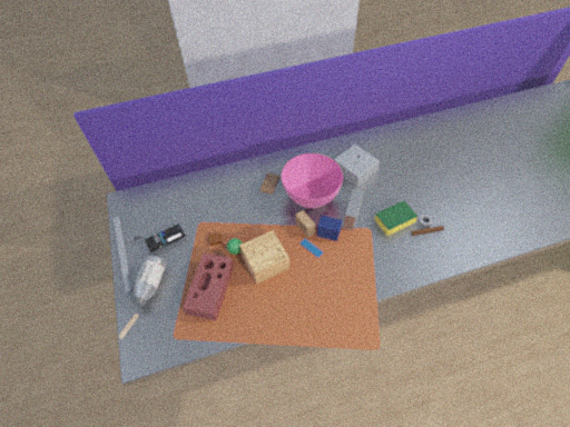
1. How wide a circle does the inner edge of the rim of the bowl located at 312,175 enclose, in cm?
16.5
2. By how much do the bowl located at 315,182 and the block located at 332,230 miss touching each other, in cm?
3.2
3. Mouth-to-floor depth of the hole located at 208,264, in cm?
2.0
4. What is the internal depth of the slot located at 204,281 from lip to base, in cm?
1.7
